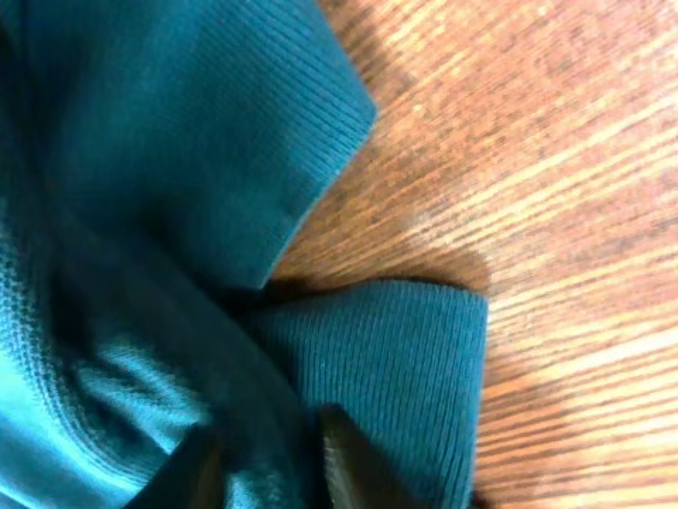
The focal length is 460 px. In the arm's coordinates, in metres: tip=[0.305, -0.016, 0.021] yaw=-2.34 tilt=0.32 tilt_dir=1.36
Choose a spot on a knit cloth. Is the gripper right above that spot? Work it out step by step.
Knit cloth: pixel (95, 147)
Where the gripper would land: (282, 421)
Gap right in the picture: about -0.049 m
Gap up in the picture: about 0.046 m
Picture right, in the arm's axes = (cos(yaw), sin(yaw)) = (cos(-2.34), sin(-2.34)) = (-0.696, -0.718)
Picture up, in the arm's axes = (-sin(yaw), cos(yaw)) = (0.718, -0.696)
Move = gap right * picture right + gap up * picture up = -0.049 * (-0.696, -0.718) + 0.046 * (0.718, -0.696) = (0.067, 0.003) m
Target = tip + move = (0.305, -0.016) + (0.067, 0.003) = (0.372, -0.013) m
Distance to move = sqrt(0.067^2 + 0.003^2) = 0.067 m
Lined up (within 0.02 m)? 0.067 >= 0.02, so no
